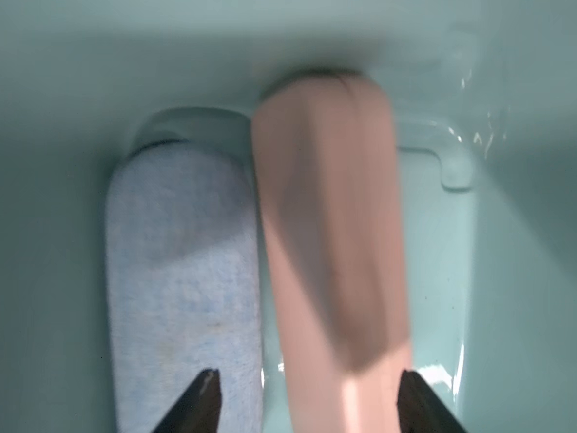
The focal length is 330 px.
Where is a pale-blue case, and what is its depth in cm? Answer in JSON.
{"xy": [182, 286], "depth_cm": 12.8}
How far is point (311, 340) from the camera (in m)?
0.122
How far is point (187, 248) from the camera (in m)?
0.127
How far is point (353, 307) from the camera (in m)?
0.106
